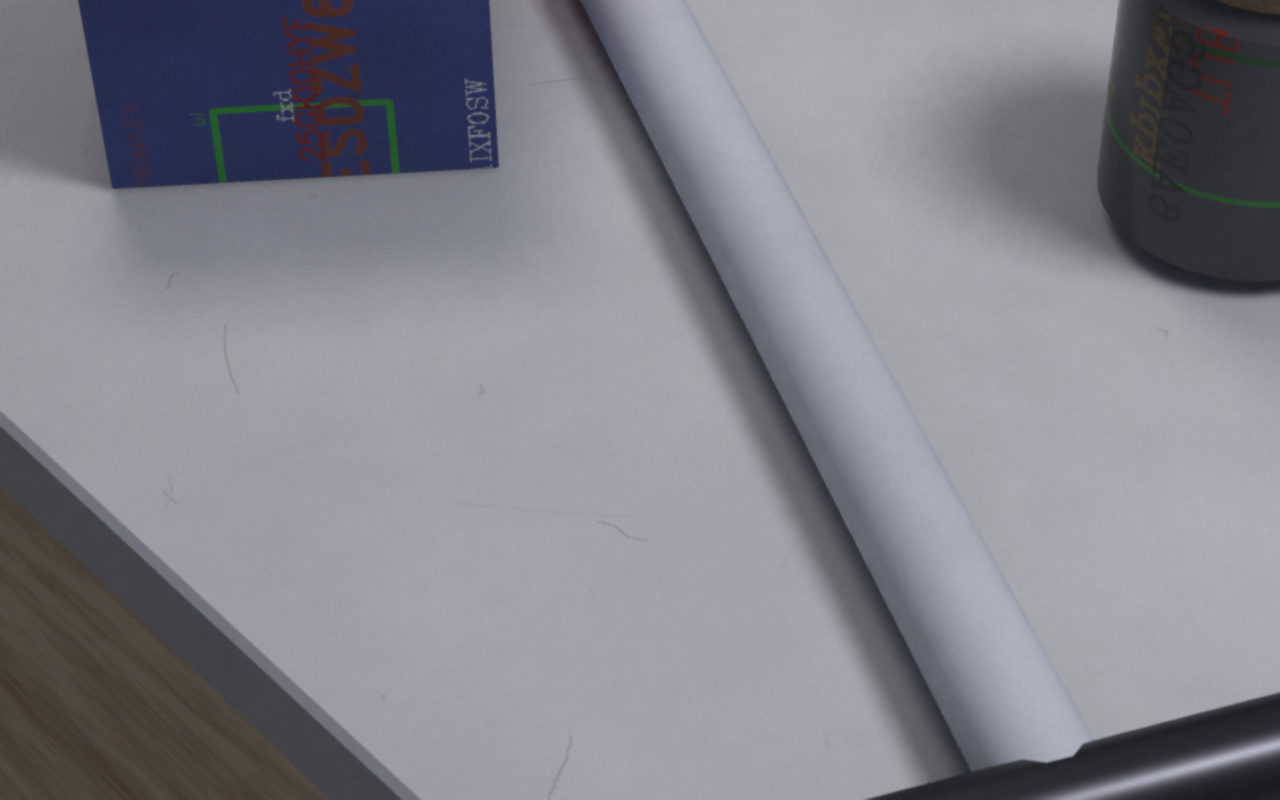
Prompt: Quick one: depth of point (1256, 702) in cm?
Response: 56.9

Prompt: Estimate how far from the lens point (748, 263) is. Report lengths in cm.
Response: 67.2

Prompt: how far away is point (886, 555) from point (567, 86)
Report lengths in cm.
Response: 20.5

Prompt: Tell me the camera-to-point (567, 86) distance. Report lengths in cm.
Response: 75.8

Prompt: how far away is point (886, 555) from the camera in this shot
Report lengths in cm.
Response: 60.6

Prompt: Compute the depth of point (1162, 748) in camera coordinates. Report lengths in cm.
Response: 55.8

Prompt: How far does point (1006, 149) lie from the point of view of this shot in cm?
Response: 73.7

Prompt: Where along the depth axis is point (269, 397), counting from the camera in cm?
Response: 67.2

